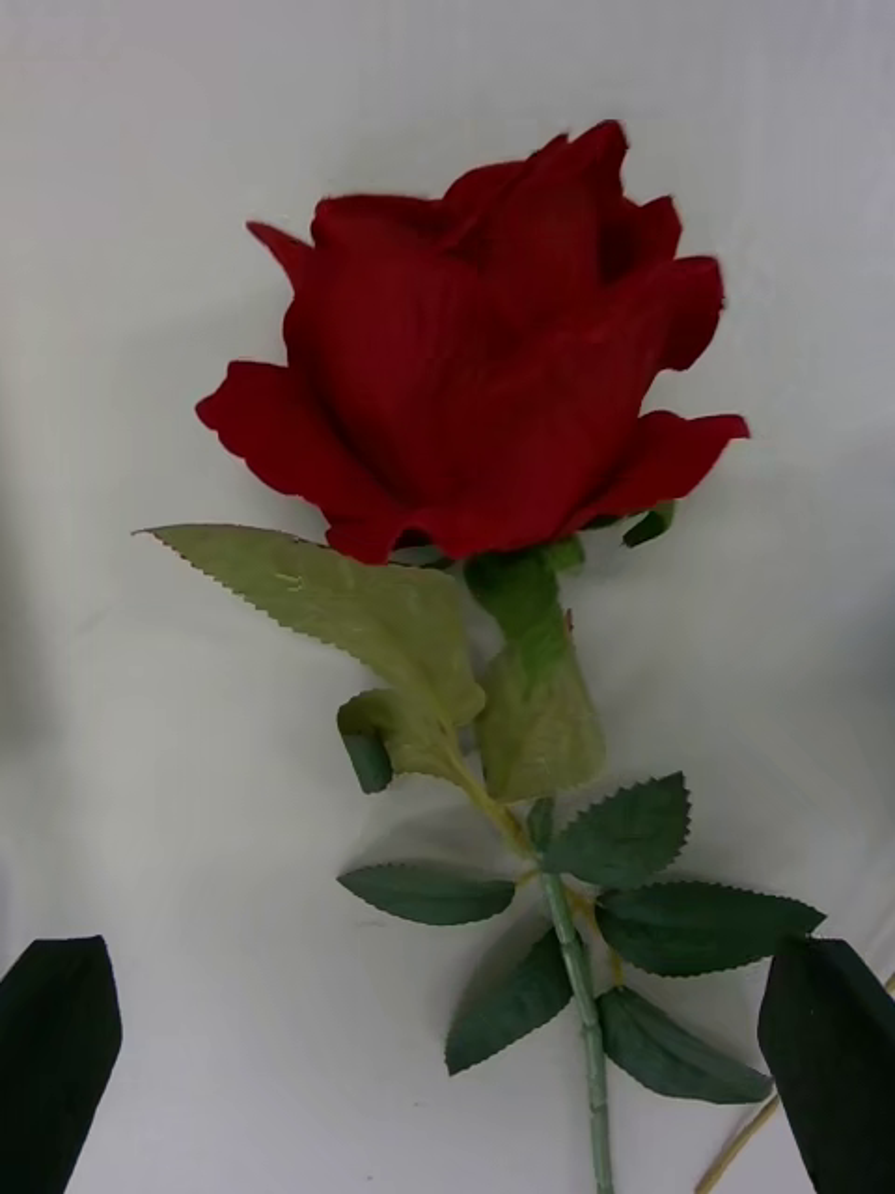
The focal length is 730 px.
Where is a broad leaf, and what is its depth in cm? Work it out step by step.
Position in the image: (634, 1034)
Opposite edges: (655, 1091), (691, 1034)
Span in the image = sqrt((691 - 655)^2 + (1091 - 1034)^2) = 67 px
Real span: about 2.0 cm
Depth = focal length * real span / span in the image = 730 * 2.0 / 67 = 21.8 cm
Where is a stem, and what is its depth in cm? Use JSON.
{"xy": [577, 963], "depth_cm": 20.3}
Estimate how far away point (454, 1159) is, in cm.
22.8
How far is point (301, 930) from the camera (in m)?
0.198
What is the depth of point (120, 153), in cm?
14.4
